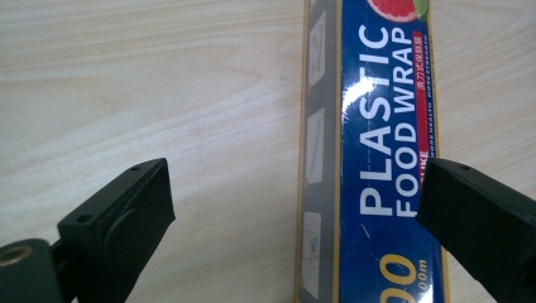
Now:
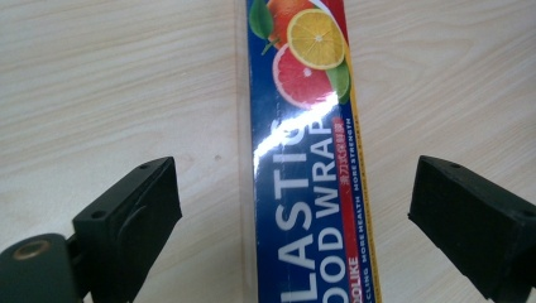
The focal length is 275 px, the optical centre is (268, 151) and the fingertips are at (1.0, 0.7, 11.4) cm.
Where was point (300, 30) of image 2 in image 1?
out of view
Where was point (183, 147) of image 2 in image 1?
[253, 63]
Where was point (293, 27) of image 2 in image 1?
out of view
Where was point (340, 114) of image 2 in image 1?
[420, 29]
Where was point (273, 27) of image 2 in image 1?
out of view
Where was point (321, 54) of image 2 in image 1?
out of view
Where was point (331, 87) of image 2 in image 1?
[414, 6]
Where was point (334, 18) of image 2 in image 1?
out of view
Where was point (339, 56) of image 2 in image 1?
out of view
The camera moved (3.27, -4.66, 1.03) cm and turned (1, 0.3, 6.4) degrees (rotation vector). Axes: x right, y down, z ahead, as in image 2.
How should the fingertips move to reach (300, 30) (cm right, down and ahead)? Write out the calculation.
Same point in image 1: out of view, so can't triangulate
Depth by eye ≈ 12.5 cm
Right of the camera = (x - centre x) · depth / focal length = (300 - 268) · 12.5 / 275 = 1.5 cm
Down from the camera = (y - centre y) · depth / focal length = (30 - 151) · 12.5 / 275 = -5.5 cm
Offset = (right, down, depth) - fingertips = (1.5, -5.5, 12.5) - (1.0, 0.7, 11.4) = (0.5, -6.2, 1.1) cm
Between the fingers? no
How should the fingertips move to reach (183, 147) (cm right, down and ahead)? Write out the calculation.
Same point in image 1: (253, 63)
Lens distortion: small
Corrected for the turn = (253, 63) rotated by (-1, -0.3, -6.4) degrees = (242, 71)
Shift in y = 71 - 147 = -76 px
Pixels from centre = 71 - 151 = -80 px
Depth = (focal length · move down - pixels from centre · move ahead) / shift = (275 · (-4.66) - (-80) · 1.03) / (-76) = (-1281.5 - (-82.4)) / (-76) = -1199.1 / (-76) = 15.8 cm
Right of the camera = (x - centre x) · depth / focal length = (183 - 268) · 15.8 / 275 = -4.9 cm
Down from the camera = (y - centre y) · depth / focal length = (147 - 151) · 15.8 / 275 = -0.2 cm
Offset = (right, down, depth) - fingertips = (-4.9, -0.2, 15.8) - (1.0, 0.7, 11.4) = (-5.9, -0.9, 4.4) cm
Between the fingers? no
